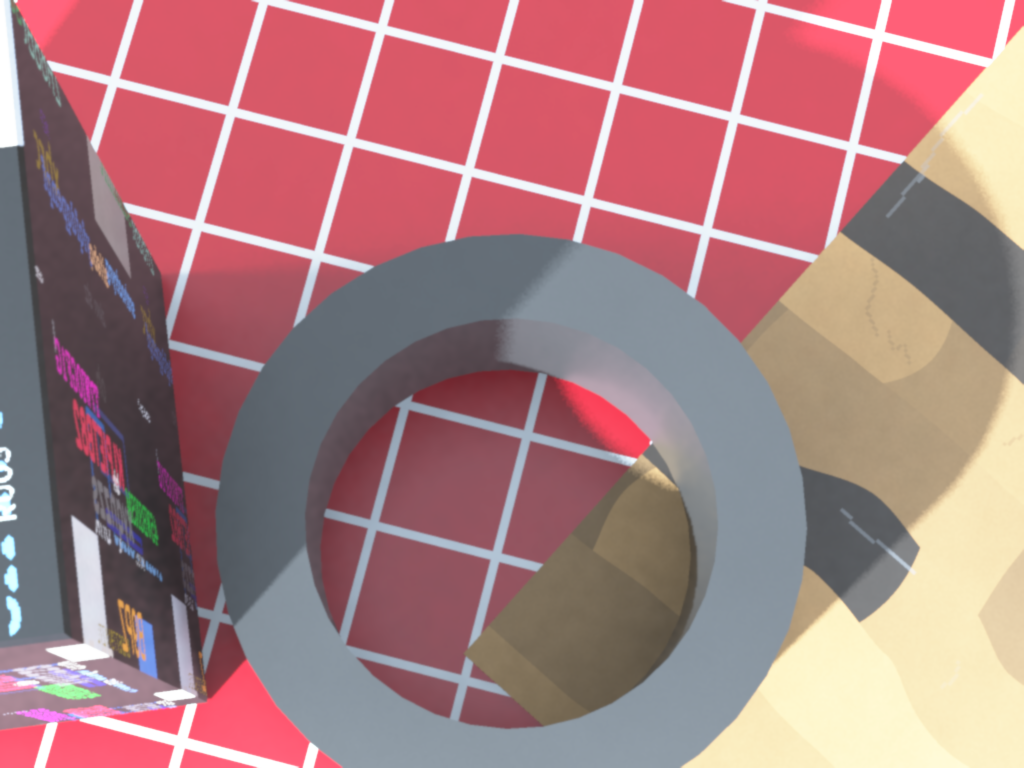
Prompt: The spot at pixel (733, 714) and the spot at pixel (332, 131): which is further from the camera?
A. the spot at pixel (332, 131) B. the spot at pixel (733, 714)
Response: A. the spot at pixel (332, 131)

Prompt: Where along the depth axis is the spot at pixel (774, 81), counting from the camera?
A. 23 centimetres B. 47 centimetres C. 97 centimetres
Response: B. 47 centimetres

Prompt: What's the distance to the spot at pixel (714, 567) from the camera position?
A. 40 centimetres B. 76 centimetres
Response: A. 40 centimetres

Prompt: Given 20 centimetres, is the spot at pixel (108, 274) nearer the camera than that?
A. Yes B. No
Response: B. No

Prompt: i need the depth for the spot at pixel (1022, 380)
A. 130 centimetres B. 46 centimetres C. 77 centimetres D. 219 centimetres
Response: B. 46 centimetres

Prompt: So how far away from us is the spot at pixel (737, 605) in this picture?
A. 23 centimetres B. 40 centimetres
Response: B. 40 centimetres

